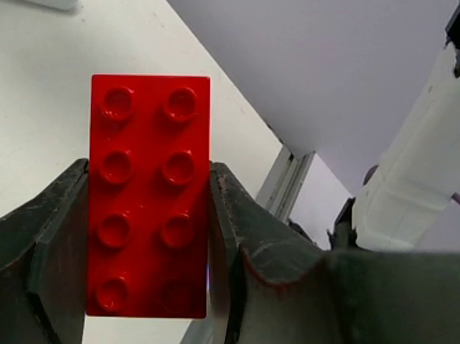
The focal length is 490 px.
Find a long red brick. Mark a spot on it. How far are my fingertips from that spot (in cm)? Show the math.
Where the fingertips would meet: at (152, 172), depth: about 14.9 cm
Long red brick: at (151, 194), depth: about 12.6 cm
Forward = object depth - fingertip depth = 12.6 - 14.9 = -2.3 cm
Right of the fingertips: about 0.1 cm
Down from the fingertips: about 0.3 cm
Straight-line distance = sqrt(forward^2 + right^2 + down^2) = sqrt((-2.3)^2 + 0.1^2 + 0.3^2) = 2.3 cm
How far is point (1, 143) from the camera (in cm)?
40.4
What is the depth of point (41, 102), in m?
0.456
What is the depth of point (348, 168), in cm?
76.9
